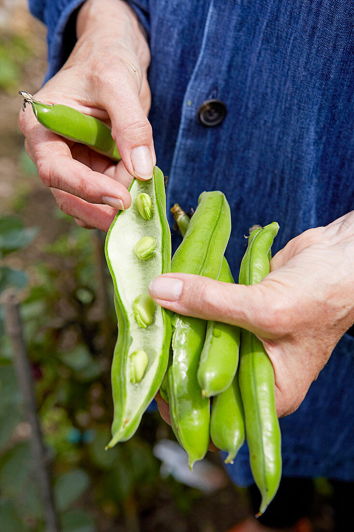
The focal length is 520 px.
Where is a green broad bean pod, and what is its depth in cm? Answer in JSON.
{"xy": [260, 379], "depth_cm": 26.3}
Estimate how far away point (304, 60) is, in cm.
33.2
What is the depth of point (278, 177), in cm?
38.0
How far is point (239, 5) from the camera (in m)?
0.344
